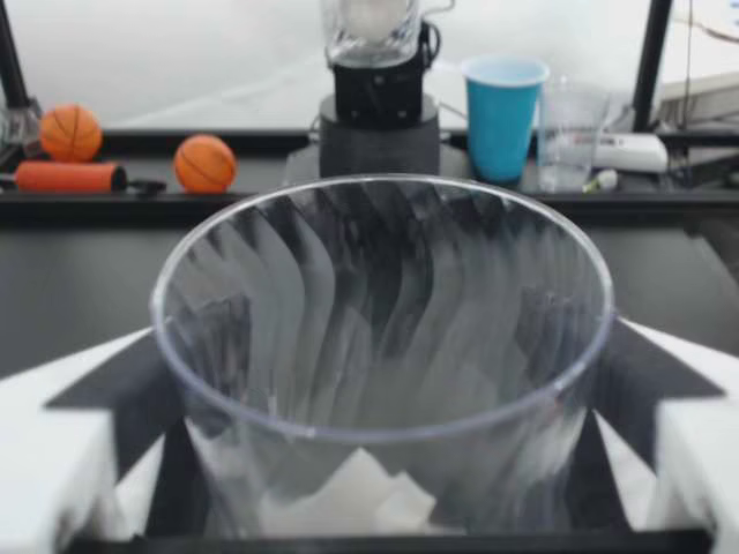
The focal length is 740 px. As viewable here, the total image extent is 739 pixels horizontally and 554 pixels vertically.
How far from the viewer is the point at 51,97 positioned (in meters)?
0.89

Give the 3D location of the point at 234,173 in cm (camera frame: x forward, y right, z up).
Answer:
(78.3, -16.7, 10.5)

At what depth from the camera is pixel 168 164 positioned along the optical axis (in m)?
0.85

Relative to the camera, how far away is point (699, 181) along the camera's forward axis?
83.6cm

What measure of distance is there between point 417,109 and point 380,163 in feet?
0.20

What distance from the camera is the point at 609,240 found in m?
0.71

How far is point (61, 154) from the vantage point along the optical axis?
82.0 centimetres

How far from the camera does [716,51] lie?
1.16m

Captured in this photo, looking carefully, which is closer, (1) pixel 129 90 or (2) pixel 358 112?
(2) pixel 358 112

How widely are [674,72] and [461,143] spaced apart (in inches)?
14.69

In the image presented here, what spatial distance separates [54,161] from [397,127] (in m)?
0.43

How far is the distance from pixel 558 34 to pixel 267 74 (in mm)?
401

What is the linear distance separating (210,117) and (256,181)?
0.22 metres

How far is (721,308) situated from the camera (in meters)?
0.62

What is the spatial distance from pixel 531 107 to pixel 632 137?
0.498ft

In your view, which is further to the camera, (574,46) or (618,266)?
(574,46)

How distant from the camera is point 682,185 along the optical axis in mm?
826

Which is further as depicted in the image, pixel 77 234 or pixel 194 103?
pixel 194 103

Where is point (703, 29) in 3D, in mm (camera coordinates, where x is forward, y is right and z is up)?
(1265, 536, 420)

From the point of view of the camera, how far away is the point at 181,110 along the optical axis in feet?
3.23

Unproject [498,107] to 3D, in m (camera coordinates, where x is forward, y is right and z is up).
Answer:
(0.774, 0.111, 0.173)
